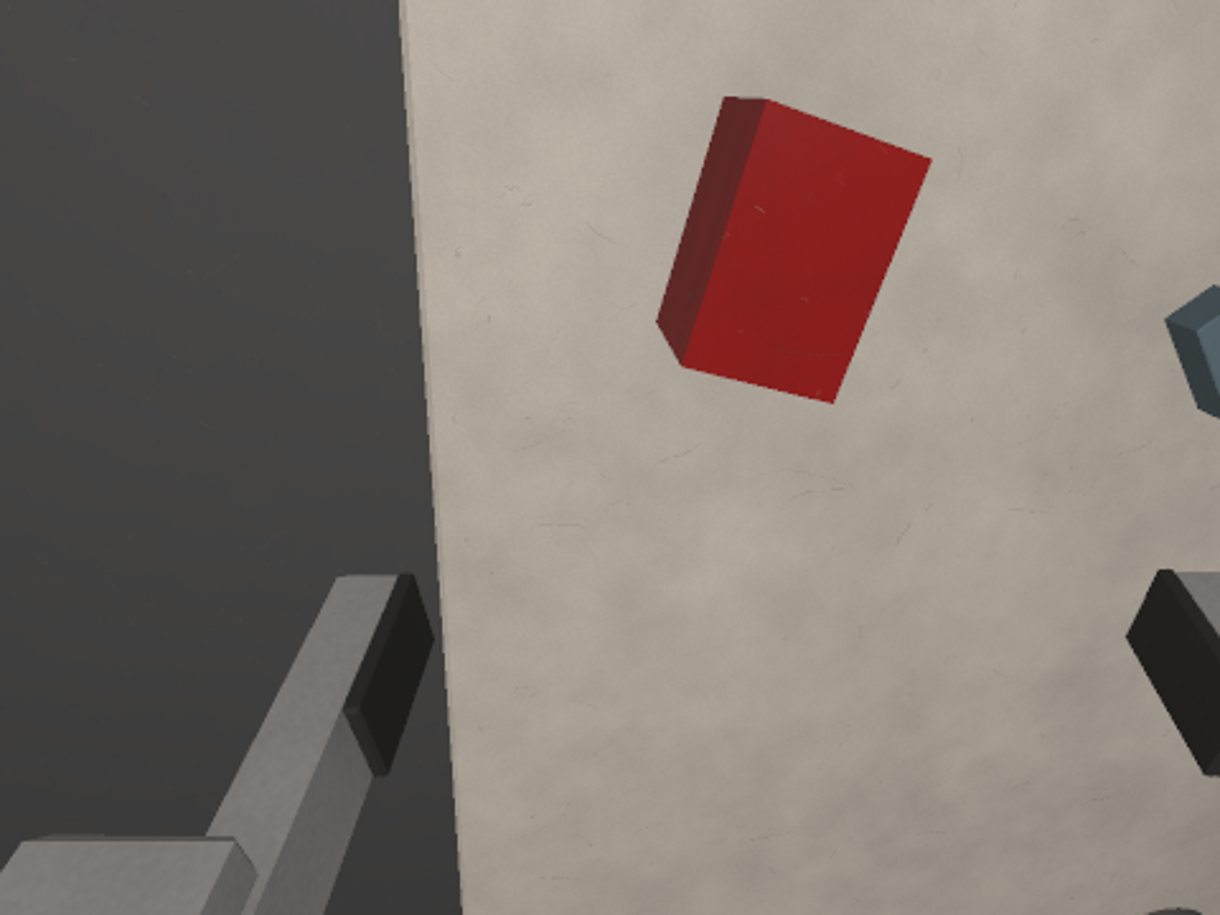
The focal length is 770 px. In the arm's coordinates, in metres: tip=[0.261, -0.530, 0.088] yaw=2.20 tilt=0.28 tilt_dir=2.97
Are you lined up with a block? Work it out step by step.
Block: pixel (786, 247)
Where the gripper would land: (629, 303)
Offset right in the image ≈ 0.034 m
Offset up in the image ≈ 0.022 m
Image right, in the arm's axes = (cos(yaw), sin(yaw)) = (cos(2.20), sin(2.20)) = (-0.589, 0.808)
Image up, in the arm's axes = (-sin(yaw), cos(yaw)) = (-0.808, -0.589)
Move = offset right × image right + offset up × image up = 0.034 × (-0.589, 0.808) + 0.022 × (-0.808, -0.589) = (-0.038, 0.015) m
New position = tip + move = (0.261, -0.530) + (-0.038, 0.015) = (0.223, -0.515) m
Length of the move = √((-0.038)² + 0.015²) = 0.041 m
Lined up (within 0.02 m)? 0.041 ≥ 0.02, so no
